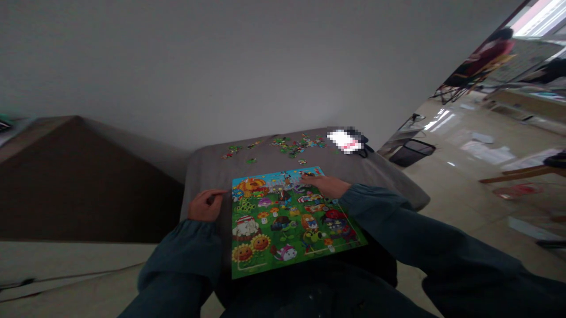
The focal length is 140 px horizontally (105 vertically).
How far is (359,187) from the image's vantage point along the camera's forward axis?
1.034 feet

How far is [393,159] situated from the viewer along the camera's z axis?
141.4 centimetres

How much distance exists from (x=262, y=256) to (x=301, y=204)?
0.17 meters

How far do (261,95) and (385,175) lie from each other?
75.7 centimetres

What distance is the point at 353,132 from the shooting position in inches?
22.83

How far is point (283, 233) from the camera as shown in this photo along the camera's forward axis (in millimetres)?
339

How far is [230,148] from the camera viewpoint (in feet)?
1.91

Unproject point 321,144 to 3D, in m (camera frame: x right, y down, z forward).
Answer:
(0.164, -0.082, 0.599)

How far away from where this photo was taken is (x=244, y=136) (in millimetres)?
697

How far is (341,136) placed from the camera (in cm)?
60.2

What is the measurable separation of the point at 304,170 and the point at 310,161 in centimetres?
5.9

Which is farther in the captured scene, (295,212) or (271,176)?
(271,176)

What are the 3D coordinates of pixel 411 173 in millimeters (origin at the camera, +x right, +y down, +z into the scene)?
(1173, 171, 1257)

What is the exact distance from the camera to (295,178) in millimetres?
465

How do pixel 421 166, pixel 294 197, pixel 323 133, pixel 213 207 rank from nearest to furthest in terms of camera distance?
pixel 213 207, pixel 294 197, pixel 323 133, pixel 421 166

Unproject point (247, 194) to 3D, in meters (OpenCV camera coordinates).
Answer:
(-0.105, 0.141, 0.423)

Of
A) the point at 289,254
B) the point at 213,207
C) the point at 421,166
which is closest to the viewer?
the point at 289,254

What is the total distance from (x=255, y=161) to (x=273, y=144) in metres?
0.14

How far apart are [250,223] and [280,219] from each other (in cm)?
7.6

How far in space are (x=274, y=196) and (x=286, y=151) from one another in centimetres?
24.0

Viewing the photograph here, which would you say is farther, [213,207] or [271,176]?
[271,176]

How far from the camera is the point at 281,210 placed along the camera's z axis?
385mm

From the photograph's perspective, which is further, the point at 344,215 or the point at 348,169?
the point at 348,169
